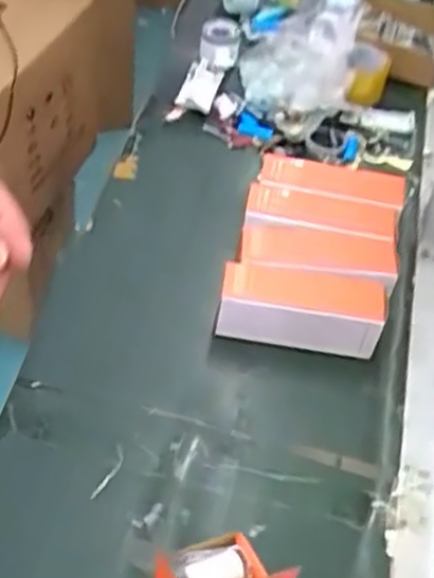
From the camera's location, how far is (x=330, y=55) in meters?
1.16

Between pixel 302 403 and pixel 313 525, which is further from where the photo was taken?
pixel 302 403

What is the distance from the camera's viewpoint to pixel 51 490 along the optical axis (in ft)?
2.44

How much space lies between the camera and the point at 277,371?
872 mm

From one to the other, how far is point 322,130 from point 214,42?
220 mm

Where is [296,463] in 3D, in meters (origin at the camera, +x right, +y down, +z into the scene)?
(0.082, 0.180, 0.800)

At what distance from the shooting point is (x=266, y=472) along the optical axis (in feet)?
2.56

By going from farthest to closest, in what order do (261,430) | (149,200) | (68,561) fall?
1. (149,200)
2. (261,430)
3. (68,561)

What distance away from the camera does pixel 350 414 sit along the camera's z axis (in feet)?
2.74

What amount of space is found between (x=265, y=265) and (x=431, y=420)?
248 mm

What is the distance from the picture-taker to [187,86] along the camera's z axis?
120.2 cm

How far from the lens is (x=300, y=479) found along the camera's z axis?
77.4cm

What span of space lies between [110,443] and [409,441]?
30.6cm

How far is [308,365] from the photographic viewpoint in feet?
2.89

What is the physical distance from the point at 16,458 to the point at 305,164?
0.52 m

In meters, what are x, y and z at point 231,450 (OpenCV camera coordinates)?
(0.014, 0.164, 0.782)

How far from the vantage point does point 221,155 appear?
112.6cm

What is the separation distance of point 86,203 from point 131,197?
88.9cm

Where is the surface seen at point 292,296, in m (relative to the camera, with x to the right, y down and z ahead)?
(0.082, 0.009, 0.853)

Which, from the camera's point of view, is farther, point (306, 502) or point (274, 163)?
point (274, 163)

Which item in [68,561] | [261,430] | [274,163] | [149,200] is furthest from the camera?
[149,200]

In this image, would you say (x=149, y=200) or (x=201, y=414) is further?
(x=149, y=200)

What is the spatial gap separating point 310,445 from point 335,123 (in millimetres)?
542
